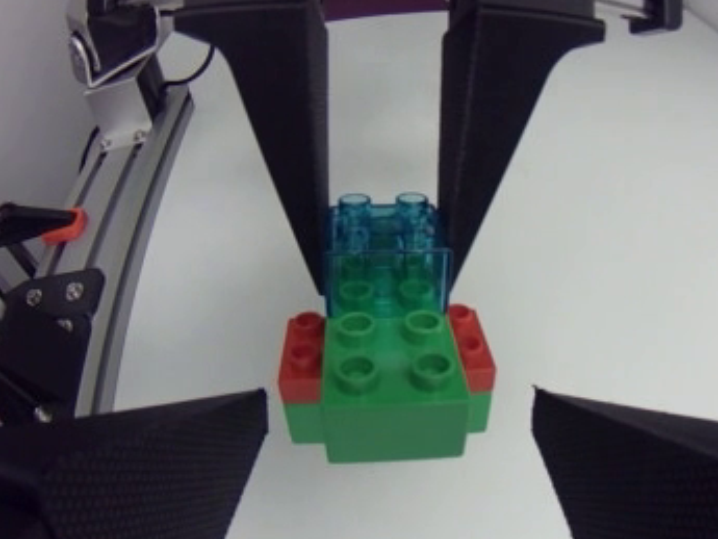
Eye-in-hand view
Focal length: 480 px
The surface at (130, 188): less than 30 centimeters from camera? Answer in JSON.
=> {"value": false}
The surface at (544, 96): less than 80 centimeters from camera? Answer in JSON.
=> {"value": true}
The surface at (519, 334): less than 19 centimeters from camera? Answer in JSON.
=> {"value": false}
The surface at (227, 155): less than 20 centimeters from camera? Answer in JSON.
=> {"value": false}
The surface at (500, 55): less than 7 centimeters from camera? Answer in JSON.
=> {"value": false}
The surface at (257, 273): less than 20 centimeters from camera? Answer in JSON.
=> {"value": false}
